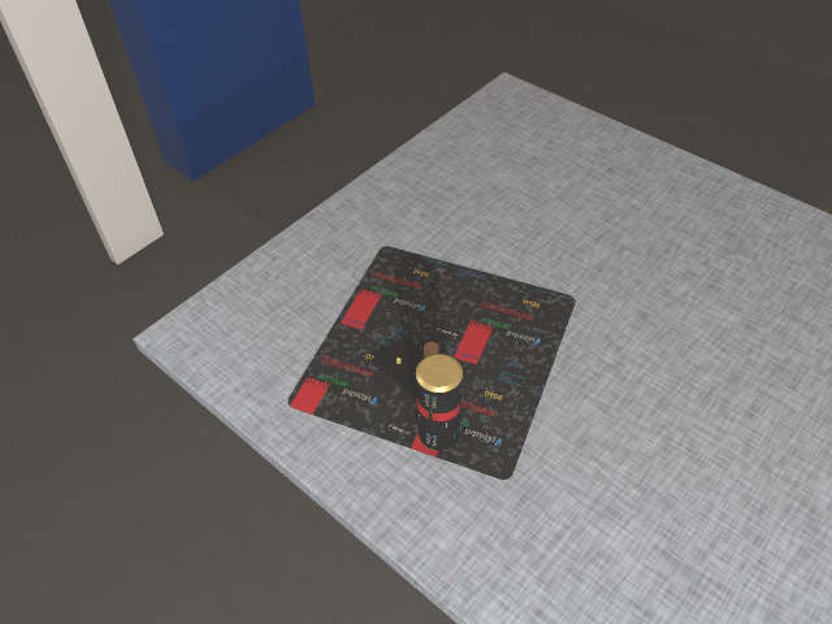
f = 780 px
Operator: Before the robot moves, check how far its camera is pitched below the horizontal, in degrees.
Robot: 49°
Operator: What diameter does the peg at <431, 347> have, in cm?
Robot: 1.9 cm
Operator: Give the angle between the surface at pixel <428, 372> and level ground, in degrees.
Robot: 0°
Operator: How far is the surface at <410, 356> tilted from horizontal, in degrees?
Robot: 0°
